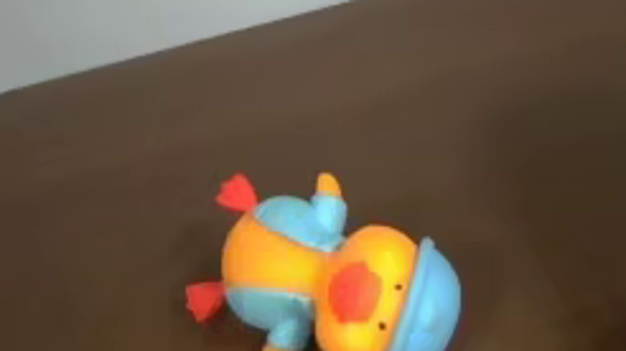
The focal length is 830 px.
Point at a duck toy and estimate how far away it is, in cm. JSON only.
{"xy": [354, 291], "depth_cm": 29.1}
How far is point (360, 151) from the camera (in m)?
0.451
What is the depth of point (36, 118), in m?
0.561
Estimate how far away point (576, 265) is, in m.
0.344
